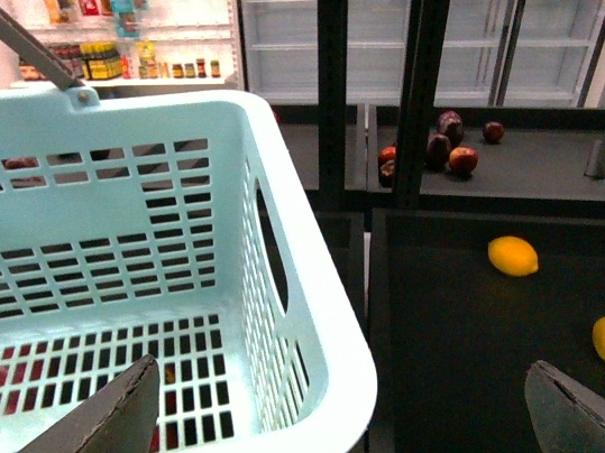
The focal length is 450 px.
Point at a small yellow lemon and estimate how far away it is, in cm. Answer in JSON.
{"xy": [513, 256], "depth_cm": 79.4}
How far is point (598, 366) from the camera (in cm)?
62.8
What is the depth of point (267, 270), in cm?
27.0
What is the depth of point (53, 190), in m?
0.324
